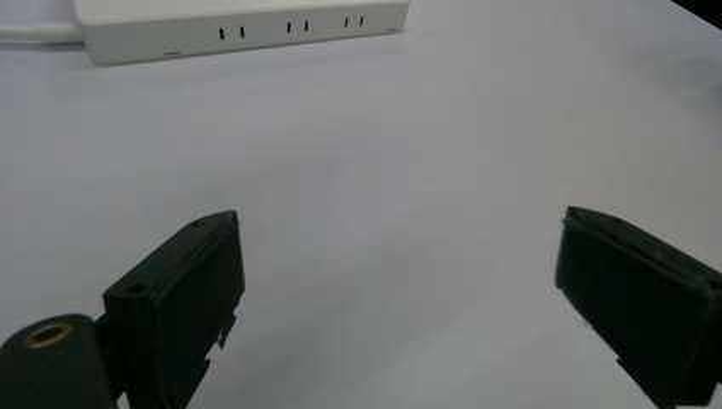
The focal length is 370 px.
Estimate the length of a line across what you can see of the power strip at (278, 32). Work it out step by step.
Real span ≈ 20.7 cm
Edges: (82, 32), (399, 32)
Span in the image = 399 - 82 = 317 px
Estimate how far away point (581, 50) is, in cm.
34.5
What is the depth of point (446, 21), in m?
0.32
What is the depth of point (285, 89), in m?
0.23
